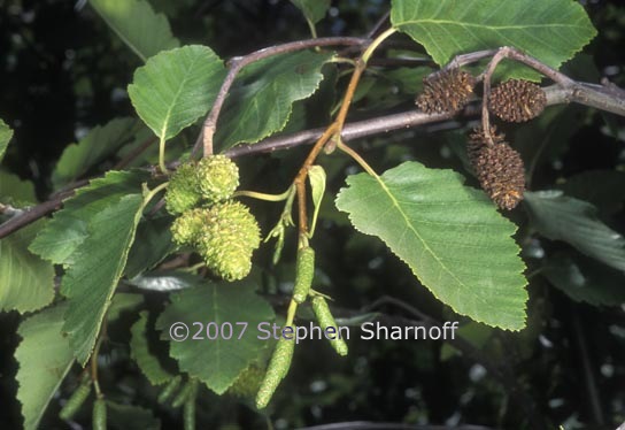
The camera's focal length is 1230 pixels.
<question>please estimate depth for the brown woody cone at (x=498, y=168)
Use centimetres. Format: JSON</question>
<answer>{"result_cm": 25.5}</answer>
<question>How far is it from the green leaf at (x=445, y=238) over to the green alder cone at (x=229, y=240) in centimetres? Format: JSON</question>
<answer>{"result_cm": 4.9}</answer>
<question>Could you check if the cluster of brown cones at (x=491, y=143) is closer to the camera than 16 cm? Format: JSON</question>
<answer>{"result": false}</answer>
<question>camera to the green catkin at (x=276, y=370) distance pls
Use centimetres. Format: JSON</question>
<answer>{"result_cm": 23.5}</answer>
